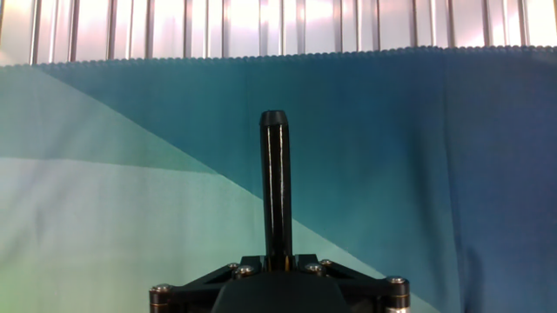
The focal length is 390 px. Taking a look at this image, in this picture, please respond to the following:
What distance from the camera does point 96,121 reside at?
0.395 m

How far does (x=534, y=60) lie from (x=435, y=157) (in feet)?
0.492

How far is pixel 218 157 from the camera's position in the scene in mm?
395

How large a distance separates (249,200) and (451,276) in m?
0.211

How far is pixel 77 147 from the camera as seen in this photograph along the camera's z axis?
39.2 centimetres

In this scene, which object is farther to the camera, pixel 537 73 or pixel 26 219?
pixel 537 73

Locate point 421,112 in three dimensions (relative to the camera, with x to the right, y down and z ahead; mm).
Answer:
(143, -51, 404)

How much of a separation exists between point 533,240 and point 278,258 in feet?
1.146

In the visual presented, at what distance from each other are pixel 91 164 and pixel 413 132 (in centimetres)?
32.4

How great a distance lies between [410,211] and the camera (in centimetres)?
39.3

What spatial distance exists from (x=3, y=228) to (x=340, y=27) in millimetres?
393

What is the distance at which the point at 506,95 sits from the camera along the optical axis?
1.337ft

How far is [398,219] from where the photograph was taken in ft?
1.285

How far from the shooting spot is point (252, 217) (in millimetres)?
389

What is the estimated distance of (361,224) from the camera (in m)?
0.390

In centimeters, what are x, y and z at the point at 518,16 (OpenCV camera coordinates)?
(25.2, -15.6, 41.9)

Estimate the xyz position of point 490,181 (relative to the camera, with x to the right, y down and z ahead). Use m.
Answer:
(0.210, 0.019, 0.397)

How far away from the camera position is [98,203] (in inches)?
15.22

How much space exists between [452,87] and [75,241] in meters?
0.408
